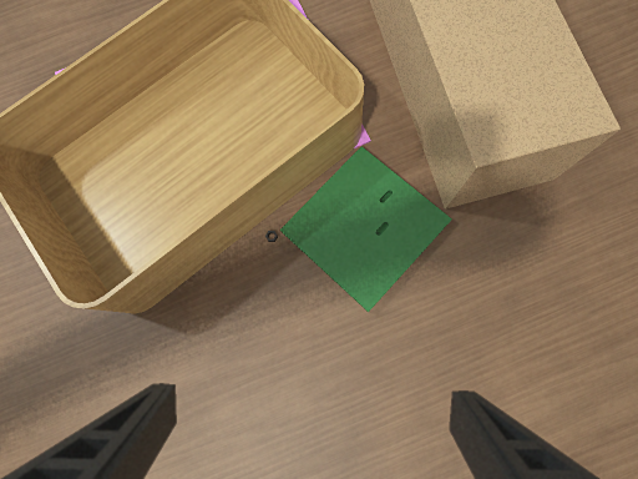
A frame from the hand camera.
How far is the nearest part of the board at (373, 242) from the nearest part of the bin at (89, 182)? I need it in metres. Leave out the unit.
0.006
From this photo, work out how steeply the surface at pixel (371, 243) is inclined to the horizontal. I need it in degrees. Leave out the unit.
0
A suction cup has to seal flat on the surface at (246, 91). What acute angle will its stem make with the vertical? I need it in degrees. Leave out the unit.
0
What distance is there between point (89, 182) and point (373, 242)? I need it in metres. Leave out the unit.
0.280
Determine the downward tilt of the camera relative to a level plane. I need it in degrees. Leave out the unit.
76
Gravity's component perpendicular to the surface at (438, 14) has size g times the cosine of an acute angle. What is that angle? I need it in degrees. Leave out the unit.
0
